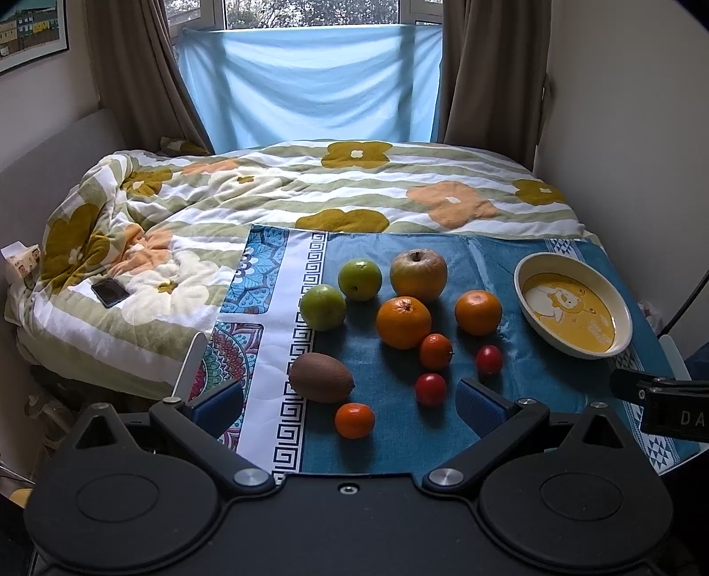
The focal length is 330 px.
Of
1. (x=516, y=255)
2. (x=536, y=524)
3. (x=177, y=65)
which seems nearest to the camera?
(x=536, y=524)

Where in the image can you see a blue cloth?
(509, 390)

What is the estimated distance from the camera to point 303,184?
43.48 inches

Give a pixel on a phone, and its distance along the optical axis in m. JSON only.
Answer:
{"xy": [110, 292], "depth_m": 0.729}

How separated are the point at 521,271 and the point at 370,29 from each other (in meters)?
1.494

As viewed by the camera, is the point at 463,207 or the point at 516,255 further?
the point at 463,207

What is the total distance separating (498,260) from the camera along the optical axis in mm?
490

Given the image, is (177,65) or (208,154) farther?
(208,154)

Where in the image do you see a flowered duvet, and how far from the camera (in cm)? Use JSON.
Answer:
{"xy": [310, 186], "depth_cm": 109.2}

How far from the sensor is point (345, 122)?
153.5 cm

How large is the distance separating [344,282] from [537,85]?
154.6 cm

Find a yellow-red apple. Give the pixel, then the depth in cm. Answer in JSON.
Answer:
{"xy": [418, 274], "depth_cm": 38.9}

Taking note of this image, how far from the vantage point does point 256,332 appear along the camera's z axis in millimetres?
396

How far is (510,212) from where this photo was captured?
96.9cm

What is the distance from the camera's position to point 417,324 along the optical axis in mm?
351

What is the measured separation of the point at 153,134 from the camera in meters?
1.404

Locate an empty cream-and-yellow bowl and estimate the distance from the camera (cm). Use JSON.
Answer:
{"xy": [621, 305], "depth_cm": 37.7}

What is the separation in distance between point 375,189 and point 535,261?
68.9cm

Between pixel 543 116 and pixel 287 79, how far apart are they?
1.290m

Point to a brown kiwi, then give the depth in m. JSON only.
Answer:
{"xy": [320, 378], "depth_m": 0.314}

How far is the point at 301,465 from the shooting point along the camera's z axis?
28.3 centimetres

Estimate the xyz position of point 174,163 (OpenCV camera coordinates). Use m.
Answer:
(-0.767, -0.631, 1.208)

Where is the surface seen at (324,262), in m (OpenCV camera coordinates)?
(-0.037, -0.066, 0.490)
